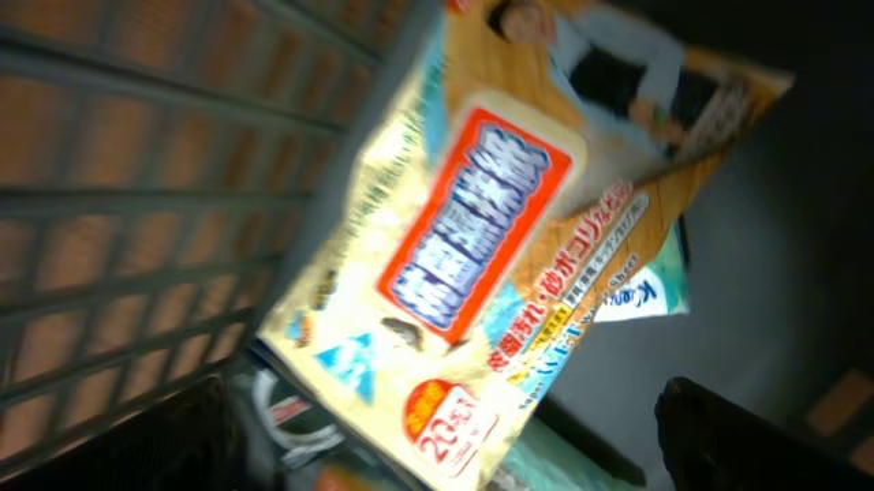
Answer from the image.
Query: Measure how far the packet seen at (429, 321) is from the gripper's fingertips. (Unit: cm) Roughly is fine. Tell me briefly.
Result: Estimated at 8 cm.
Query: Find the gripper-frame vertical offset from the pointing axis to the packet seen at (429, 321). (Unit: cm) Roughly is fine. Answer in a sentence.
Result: It's 3 cm down in the gripper's frame.
